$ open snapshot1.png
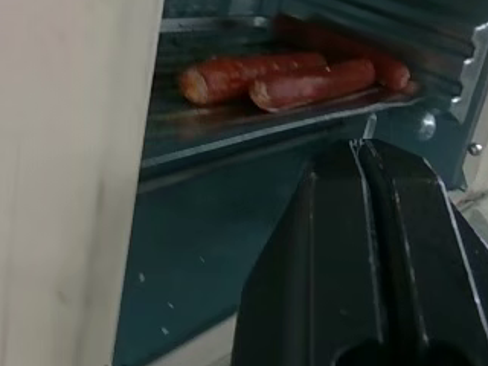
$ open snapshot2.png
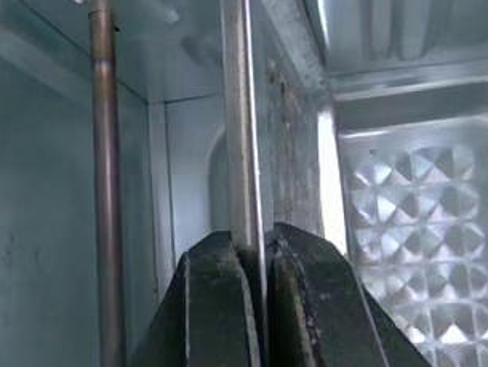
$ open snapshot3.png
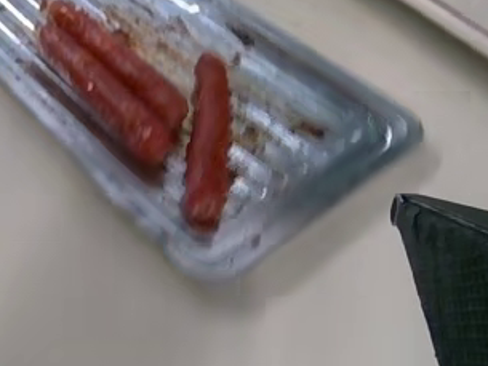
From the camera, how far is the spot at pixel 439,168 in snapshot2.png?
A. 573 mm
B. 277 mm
B
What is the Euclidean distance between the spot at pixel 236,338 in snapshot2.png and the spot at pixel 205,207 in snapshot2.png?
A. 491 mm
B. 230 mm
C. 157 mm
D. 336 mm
B
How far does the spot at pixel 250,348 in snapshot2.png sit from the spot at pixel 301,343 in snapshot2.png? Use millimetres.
6 mm.
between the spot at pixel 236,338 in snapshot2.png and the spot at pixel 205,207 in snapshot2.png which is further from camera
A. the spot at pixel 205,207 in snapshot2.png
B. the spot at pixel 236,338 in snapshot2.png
A
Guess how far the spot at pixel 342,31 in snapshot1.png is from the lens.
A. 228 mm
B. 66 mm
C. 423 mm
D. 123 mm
C
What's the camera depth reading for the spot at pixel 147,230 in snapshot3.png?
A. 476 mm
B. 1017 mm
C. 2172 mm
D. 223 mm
D
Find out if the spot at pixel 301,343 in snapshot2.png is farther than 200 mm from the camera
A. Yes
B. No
B
